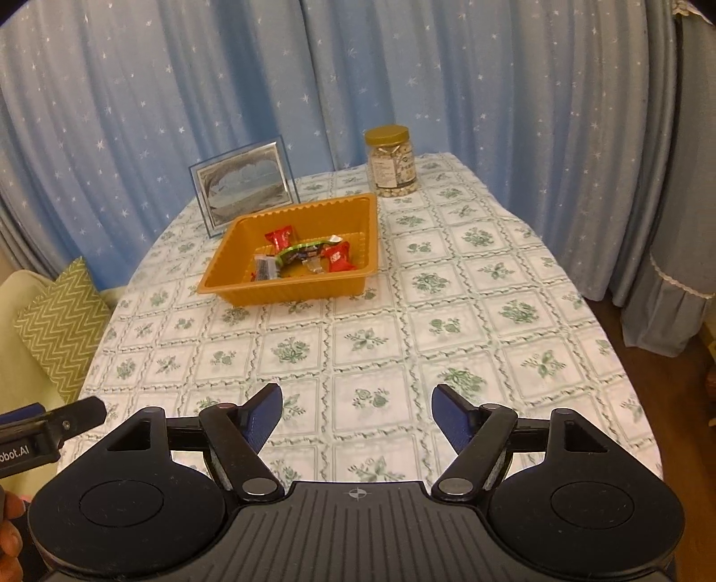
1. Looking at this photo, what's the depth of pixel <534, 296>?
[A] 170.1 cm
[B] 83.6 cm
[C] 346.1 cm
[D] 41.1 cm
D
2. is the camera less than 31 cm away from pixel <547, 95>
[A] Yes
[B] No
B
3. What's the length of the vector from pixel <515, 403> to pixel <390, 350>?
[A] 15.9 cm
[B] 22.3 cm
A
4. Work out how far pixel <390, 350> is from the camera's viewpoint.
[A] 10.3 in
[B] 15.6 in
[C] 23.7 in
B
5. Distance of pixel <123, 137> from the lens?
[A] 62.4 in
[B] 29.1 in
B
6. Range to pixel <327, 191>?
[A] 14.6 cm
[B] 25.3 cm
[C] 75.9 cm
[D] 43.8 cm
C
